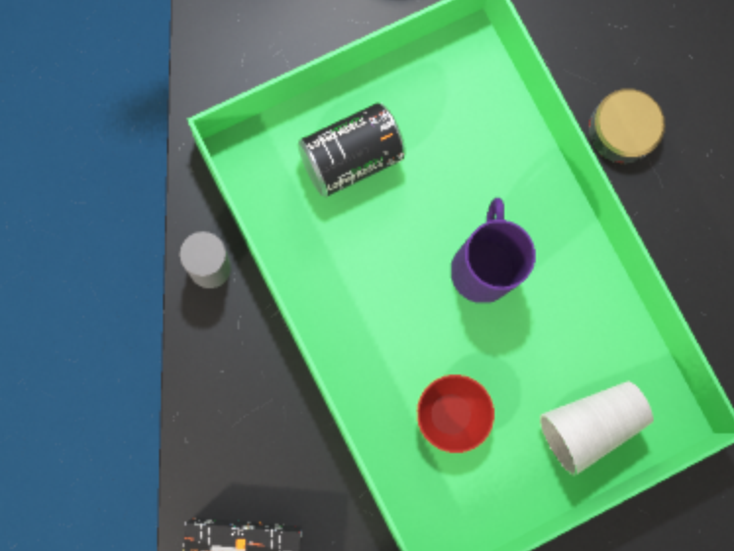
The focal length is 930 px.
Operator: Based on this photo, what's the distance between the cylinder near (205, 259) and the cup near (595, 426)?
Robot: I get 46.9 centimetres.
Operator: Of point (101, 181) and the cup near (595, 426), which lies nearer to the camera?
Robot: Going with the cup near (595, 426).
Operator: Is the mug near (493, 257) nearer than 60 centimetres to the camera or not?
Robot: No.
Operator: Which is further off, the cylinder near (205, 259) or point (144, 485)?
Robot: It's point (144, 485).
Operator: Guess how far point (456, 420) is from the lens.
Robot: Point (456, 420) sits about 109.3 centimetres away.
